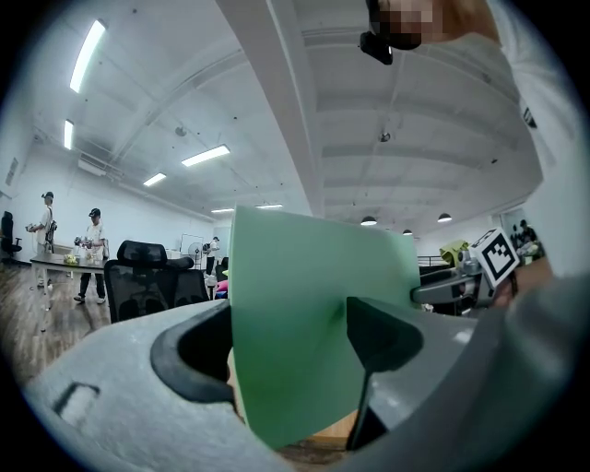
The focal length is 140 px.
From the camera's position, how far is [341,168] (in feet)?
12.497

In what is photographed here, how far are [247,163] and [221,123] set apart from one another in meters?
1.498

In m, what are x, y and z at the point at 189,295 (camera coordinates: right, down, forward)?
(-0.998, 0.602, 1.050)

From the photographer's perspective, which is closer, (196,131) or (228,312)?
(228,312)

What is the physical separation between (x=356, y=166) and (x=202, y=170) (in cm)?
470.8

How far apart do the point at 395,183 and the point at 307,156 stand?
446.5 cm

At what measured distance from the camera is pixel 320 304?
8.9 centimetres

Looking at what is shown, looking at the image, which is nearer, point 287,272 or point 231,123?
point 287,272

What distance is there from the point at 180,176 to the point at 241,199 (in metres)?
2.664

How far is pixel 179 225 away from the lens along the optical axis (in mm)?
4838

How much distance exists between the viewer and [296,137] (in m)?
1.130

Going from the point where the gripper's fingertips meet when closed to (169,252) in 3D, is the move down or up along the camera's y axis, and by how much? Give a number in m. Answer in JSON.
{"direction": "down", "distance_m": 0.471}

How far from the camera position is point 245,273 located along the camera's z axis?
78 millimetres

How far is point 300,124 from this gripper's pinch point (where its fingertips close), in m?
1.281

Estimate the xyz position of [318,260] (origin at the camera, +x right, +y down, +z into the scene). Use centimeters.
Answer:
(1.6, 2.1, 9.7)

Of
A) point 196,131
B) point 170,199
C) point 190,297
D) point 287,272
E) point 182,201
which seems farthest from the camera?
point 182,201

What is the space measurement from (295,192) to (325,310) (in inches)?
219.57

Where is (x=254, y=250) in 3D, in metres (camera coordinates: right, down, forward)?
(-0.026, 0.012, 0.085)

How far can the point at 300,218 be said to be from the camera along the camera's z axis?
104mm

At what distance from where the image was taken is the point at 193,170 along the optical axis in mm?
3624

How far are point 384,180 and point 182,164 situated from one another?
21.270ft

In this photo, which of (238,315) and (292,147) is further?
(292,147)

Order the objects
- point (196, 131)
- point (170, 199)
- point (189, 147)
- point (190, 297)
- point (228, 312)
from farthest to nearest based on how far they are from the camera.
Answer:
point (170, 199)
point (189, 147)
point (196, 131)
point (190, 297)
point (228, 312)

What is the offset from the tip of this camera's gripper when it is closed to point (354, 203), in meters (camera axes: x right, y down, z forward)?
(2.580, -1.304, 5.709)

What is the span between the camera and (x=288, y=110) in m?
0.843

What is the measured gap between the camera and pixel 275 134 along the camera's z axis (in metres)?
2.704

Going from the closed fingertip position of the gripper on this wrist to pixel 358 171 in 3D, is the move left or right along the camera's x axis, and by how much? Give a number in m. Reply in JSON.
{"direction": "right", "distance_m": 1.882}
